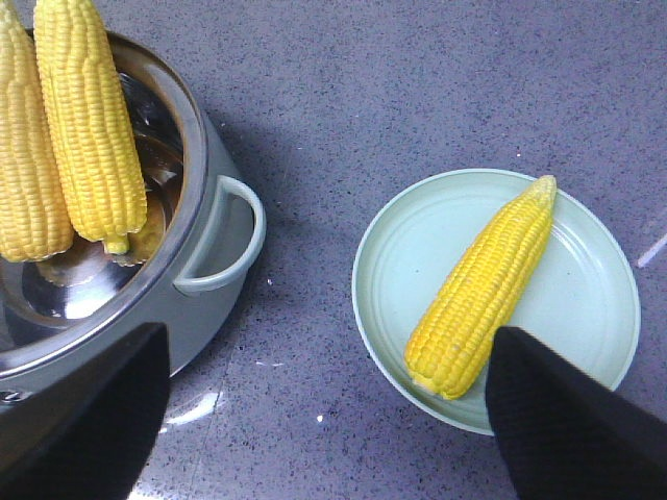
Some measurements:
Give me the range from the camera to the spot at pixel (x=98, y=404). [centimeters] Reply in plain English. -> It's roughly 9 cm from the lens.
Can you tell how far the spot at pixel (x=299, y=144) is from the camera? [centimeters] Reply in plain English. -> Looks like 48 cm.
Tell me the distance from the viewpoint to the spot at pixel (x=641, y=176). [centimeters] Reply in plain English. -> Roughly 44 cm.
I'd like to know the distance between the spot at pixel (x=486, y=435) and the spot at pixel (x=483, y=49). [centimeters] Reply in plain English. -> Roughly 36 cm in a straight line.
